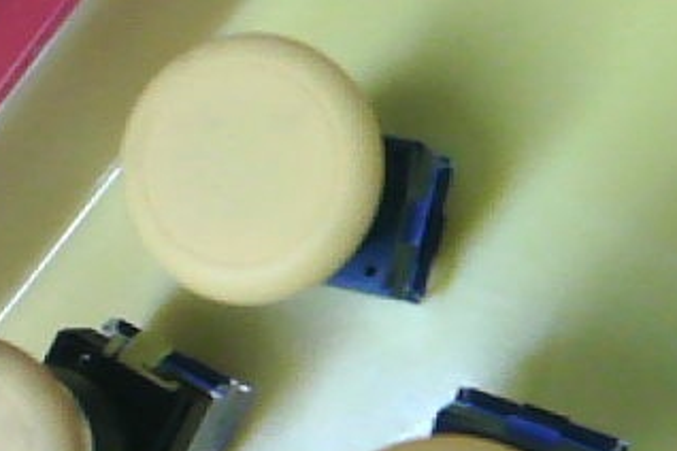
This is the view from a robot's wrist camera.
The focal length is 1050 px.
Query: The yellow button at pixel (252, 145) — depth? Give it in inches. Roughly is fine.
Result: 6 inches
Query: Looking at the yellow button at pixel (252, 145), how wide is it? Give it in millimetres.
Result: 39 millimetres
